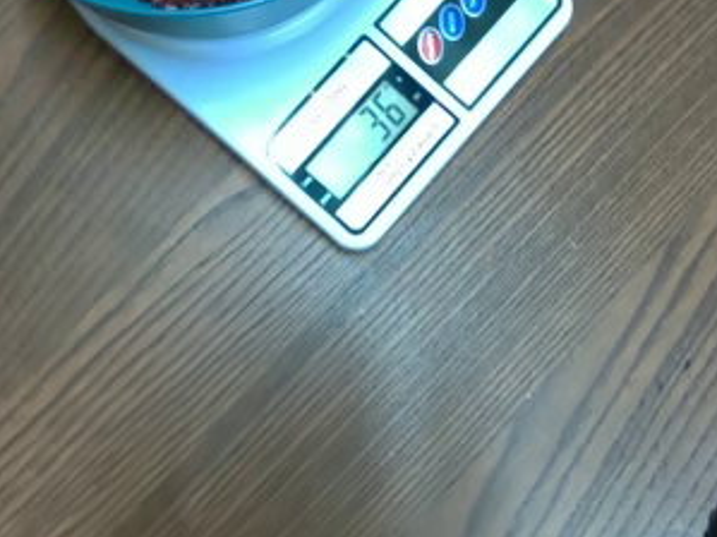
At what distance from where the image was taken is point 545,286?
344mm

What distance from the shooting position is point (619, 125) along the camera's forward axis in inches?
13.91

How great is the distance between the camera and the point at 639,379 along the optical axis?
34.2 cm

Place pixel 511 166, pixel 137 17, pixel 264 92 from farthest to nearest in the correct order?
pixel 511 166 > pixel 264 92 > pixel 137 17

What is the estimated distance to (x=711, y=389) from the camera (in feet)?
1.123

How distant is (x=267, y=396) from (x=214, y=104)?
12.6 centimetres

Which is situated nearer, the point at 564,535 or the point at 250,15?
the point at 250,15

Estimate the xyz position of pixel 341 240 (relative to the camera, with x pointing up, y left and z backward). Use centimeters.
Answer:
(1.2, 0.7, -32.8)

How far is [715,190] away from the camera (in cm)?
35.2

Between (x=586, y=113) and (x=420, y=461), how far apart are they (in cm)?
17.1

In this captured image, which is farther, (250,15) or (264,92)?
(264,92)

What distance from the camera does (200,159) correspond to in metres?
0.344

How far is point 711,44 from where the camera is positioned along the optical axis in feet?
1.178

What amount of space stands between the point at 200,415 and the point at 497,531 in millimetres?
135

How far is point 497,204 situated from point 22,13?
233 mm

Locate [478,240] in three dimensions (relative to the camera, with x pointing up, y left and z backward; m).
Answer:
(0.012, -0.053, -0.345)

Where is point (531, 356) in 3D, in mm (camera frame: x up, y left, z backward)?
(-38, -75, -341)

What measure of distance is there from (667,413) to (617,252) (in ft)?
0.238

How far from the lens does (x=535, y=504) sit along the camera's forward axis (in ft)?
1.098

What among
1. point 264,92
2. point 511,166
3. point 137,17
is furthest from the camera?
point 511,166

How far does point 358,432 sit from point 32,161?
18.6 centimetres

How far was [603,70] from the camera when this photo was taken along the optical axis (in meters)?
0.356

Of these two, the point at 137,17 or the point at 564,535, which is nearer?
the point at 137,17
